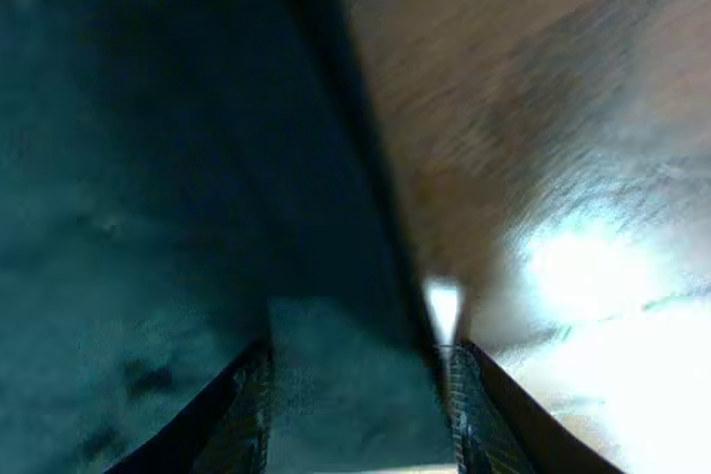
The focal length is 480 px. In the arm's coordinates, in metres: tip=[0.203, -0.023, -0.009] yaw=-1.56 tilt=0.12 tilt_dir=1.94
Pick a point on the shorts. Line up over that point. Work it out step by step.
Shorts: at (110, 163)
Where the gripper would land: (359, 358)
Gap right in the picture ≈ -0.046 m
Gap up in the picture ≈ 0.041 m
Picture right, in the arm's axes = (cos(yaw), sin(yaw)) = (cos(-1.56), sin(-1.56)) = (0.011, -1.000)
Picture up, in the arm's axes = (-sin(yaw), cos(yaw)) = (1.000, 0.011)
Move = gap right · picture right + gap up · picture up = -0.046 · (0.011, -1.000) + 0.041 · (1.000, 0.011) = (0.040, 0.046) m
New position = tip + move = (0.203, -0.023) + (0.040, 0.046) = (0.243, 0.023) m
Length of the move = √(0.040² + 0.046²) = 0.061 m
Lined up before the move (within 0.02 m)? 0.061 ≥ 0.02, so no
